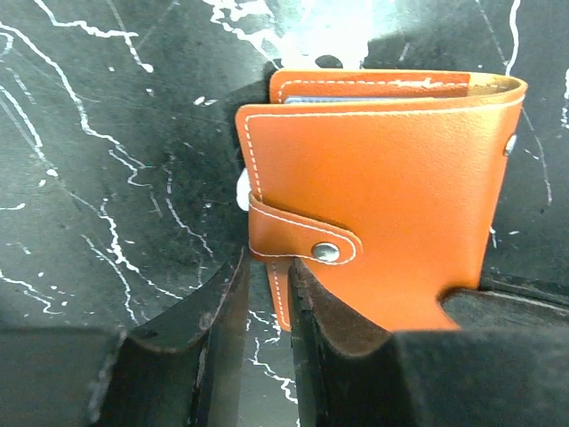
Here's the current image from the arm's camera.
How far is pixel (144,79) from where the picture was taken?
roughly 11.4 cm

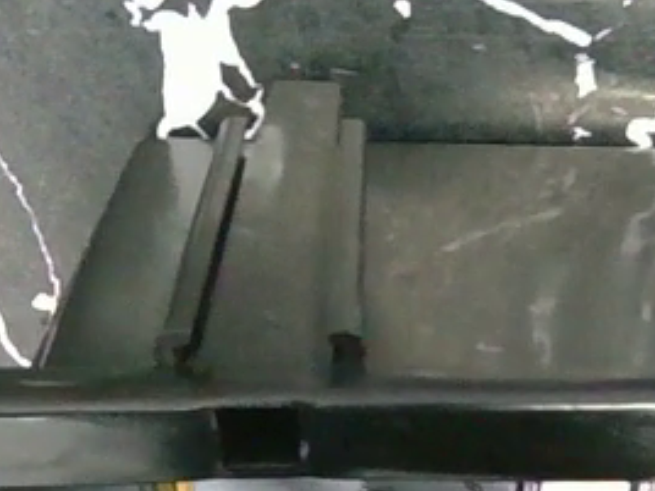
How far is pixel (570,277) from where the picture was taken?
roughly 11.7 cm

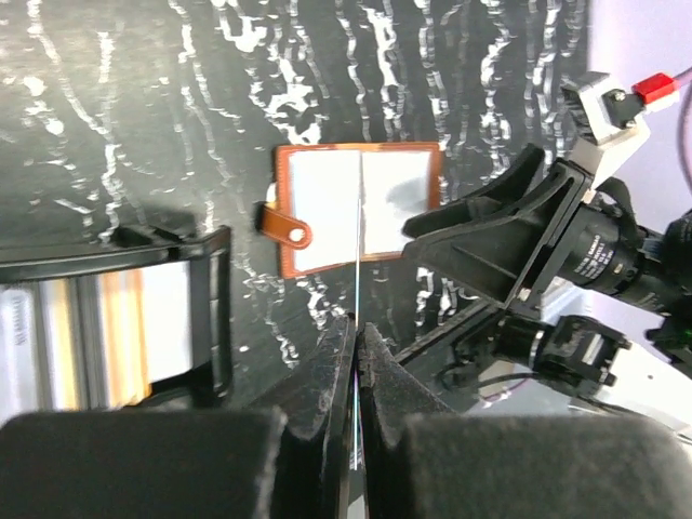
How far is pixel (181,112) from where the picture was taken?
roughly 30.4 cm

